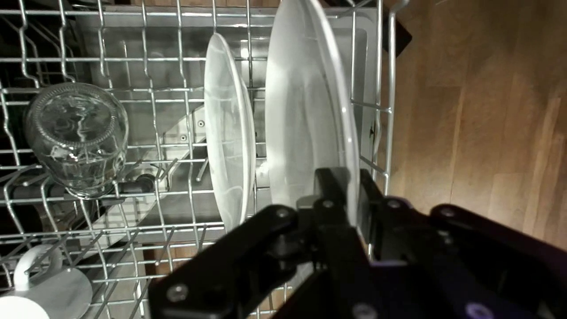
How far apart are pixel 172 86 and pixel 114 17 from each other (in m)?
0.099

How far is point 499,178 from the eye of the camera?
1.117 metres

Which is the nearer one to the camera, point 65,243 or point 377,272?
point 377,272

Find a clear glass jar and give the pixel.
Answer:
(78, 137)

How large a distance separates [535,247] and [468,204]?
1.184 metres

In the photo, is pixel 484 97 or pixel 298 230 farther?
pixel 484 97

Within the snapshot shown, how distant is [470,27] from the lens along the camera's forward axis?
3.236 ft

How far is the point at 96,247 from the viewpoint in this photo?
1.433 feet

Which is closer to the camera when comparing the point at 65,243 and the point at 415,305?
the point at 415,305

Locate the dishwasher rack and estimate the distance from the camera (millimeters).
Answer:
(391, 79), 282 millimeters

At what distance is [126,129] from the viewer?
30.2 centimetres

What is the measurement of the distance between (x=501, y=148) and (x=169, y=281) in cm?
125.7

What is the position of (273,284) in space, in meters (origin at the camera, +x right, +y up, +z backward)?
(-0.005, -0.045, -0.117)

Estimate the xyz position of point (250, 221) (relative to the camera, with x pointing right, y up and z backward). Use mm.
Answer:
(-13, -22, -115)

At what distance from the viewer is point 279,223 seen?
114 millimetres

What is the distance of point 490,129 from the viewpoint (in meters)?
1.070

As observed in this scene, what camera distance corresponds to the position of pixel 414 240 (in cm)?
9.8

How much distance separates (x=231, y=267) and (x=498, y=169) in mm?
1257

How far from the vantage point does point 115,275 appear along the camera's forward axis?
0.482m
